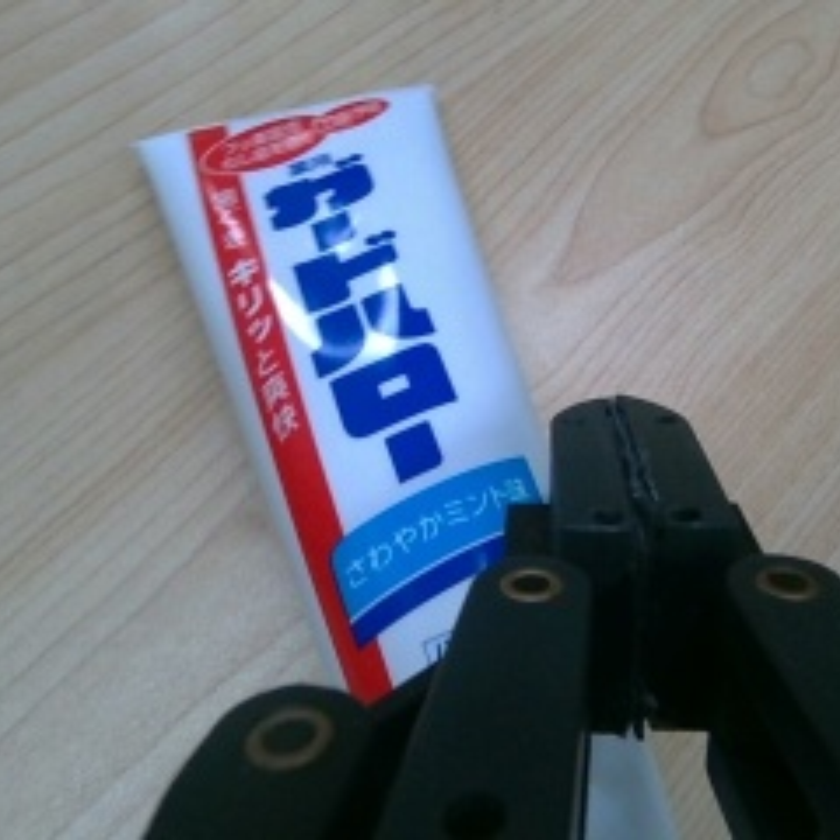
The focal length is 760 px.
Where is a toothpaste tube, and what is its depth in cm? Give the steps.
Pixel: (316, 222)
Edges: (243, 426), (503, 331)
Apparent size = sqrt((503 - 243)**2 + (426 - 331)**2) = 277 px
Actual size ~ 4.6 cm
Distance from the camera = focal length * actual size / apparent size = 760 * 4.6 / 277 = 12.6 cm
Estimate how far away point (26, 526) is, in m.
0.128
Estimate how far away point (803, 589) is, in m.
0.072
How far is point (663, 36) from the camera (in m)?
0.190
